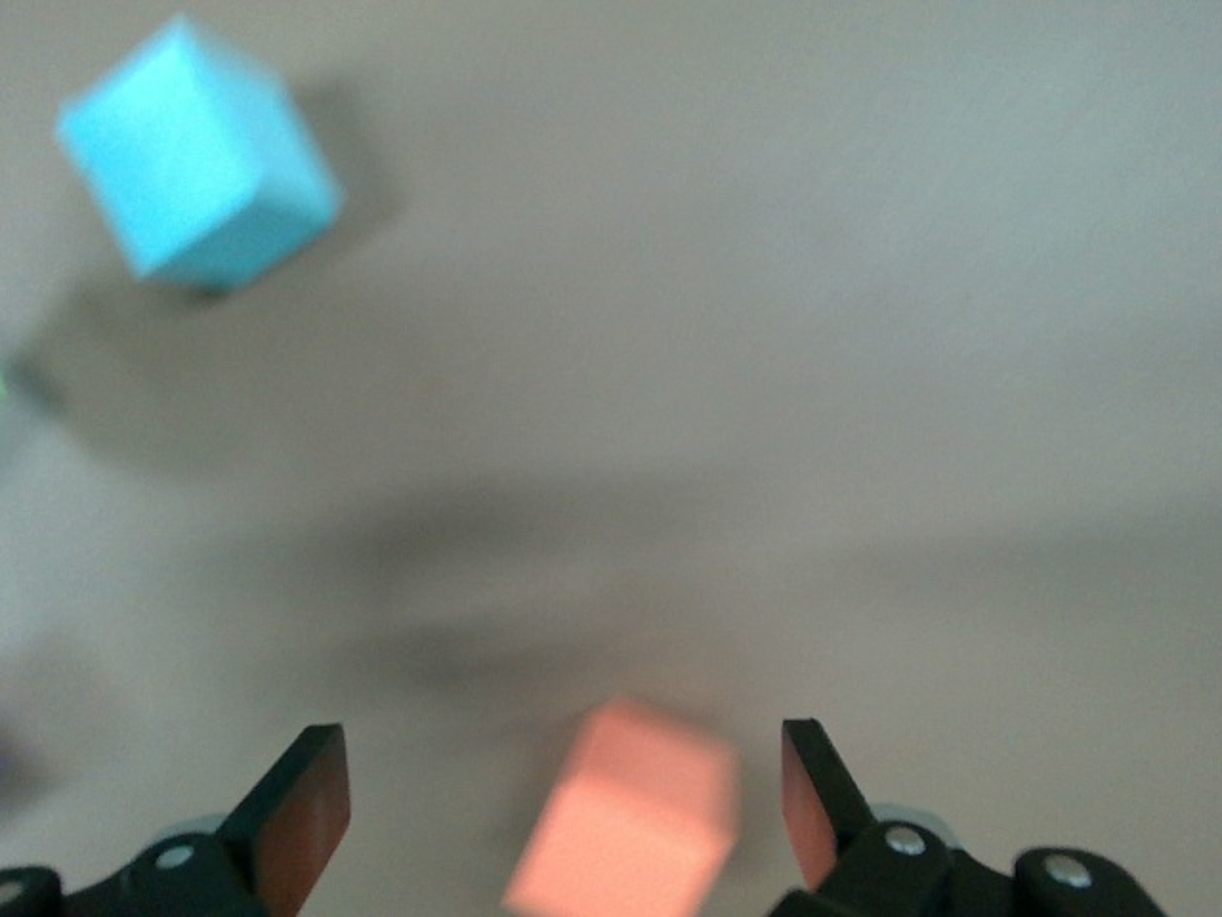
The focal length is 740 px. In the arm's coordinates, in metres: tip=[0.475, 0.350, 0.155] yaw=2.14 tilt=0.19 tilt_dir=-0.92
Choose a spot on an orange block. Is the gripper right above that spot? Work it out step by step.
Orange block: pixel (627, 833)
Going straight down, the gripper lands at: (655, 553)
Gap right in the image: about -0.002 m
Gap up in the image: about -0.089 m
Image right, in the arm's axes = (cos(yaw), sin(yaw)) = (cos(2.14), sin(2.14)) = (-0.539, 0.842)
Image up, in the arm's axes = (-sin(yaw), cos(yaw)) = (-0.842, -0.539)
Move = gap right * image right + gap up * image up = -0.002 * (-0.539, 0.842) + (-0.089) * (-0.842, -0.539) = (0.076, 0.046) m
New position = tip + move = (0.475, 0.350) + (0.076, 0.046) = (0.551, 0.396) m
Length of the move = sqrt(0.076^2 + 0.046^2) = 0.089 m
Lined up (within 0.02 m)? 0.089 >= 0.02, so no
